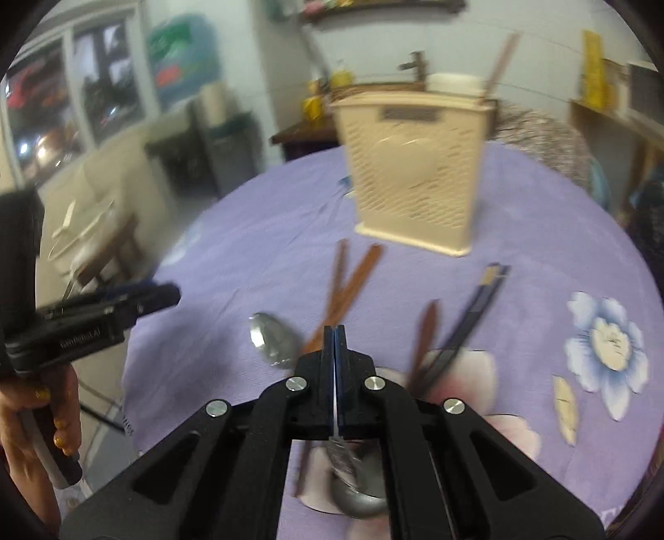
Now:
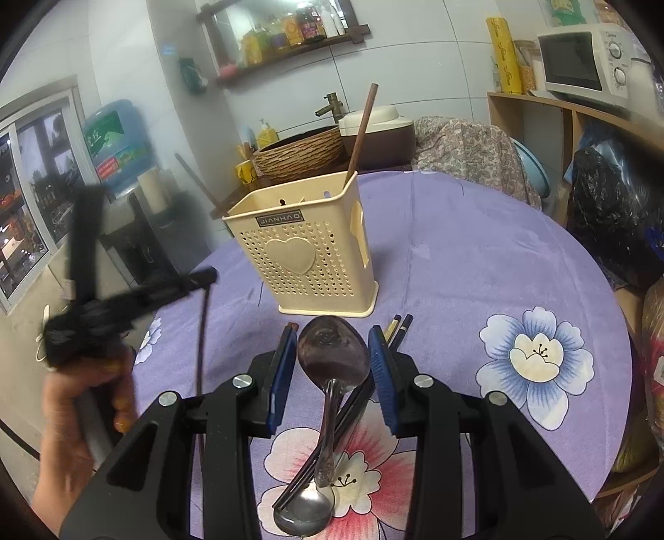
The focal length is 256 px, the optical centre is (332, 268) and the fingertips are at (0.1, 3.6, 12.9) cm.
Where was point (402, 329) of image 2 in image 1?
[500, 277]
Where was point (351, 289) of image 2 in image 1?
[458, 219]
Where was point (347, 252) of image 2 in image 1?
[470, 173]
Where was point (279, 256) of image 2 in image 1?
[388, 161]
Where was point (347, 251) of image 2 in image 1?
[470, 172]
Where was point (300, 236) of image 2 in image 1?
[423, 142]
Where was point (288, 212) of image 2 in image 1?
[422, 110]
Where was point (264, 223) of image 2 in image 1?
[390, 116]
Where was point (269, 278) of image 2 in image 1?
[362, 187]
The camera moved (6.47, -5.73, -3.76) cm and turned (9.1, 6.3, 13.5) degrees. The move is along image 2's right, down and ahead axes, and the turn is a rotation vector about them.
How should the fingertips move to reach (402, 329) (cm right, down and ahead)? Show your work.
Match in image 1: (500, 277)
Lens distortion: too large to triangulate
Estimated depth ≈ 26.2 cm
Right of the camera ≈ 7.6 cm
Down from the camera ≈ 6.5 cm
Offset = (right, down, depth) − fingertips = (7.6, 6.5, 26.2) − (0.1, 3.6, 12.9) = (7.5, 2.9, 13.3) cm
Would the fingertips close on that exact spot? no
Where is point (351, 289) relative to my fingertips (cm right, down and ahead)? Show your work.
Match in image 1: (458, 219)
Lens distortion: too large to triangulate
Estimated depth ≈ 28.0 cm
Right of the camera = (x − centre x) × depth / focal length = (351 − 332) × 28.0 / 256 = 2.1 cm
Down from the camera = (y − centre y) × depth / focal length = (289 − 268) × 28.0 / 256 = 2.3 cm
Offset = (right, down, depth) − fingertips = (2.1, 2.3, 28.0) − (0.1, 3.6, 12.9) = (2.0, -1.3, 15.1) cm
Would the fingertips close on that exact spot? no
